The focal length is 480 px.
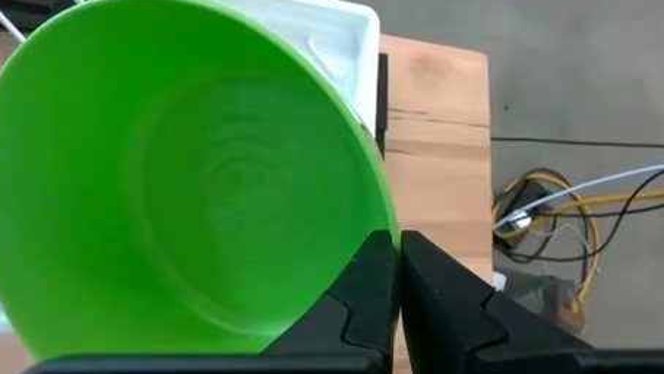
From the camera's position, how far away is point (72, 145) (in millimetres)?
143

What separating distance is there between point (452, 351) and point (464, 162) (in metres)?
0.350

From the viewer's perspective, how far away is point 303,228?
151mm

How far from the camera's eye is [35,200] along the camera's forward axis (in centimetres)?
14.0

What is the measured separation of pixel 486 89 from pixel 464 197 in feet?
0.336

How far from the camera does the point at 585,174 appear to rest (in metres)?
1.533

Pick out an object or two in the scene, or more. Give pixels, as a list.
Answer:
- rack (334,25)

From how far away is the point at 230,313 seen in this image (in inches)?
6.29

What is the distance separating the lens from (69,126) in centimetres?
14.0

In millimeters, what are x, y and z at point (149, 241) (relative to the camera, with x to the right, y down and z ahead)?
(-59, 18, 161)

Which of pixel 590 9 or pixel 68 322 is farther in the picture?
pixel 590 9

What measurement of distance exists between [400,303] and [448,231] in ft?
1.000

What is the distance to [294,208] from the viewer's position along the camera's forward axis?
0.150m

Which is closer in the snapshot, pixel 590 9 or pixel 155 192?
pixel 155 192

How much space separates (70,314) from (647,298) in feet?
6.249

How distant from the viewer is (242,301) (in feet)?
0.522

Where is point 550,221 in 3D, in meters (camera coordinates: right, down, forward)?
(0.693, 0.109, 1.471)

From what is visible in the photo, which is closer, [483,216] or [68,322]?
[68,322]
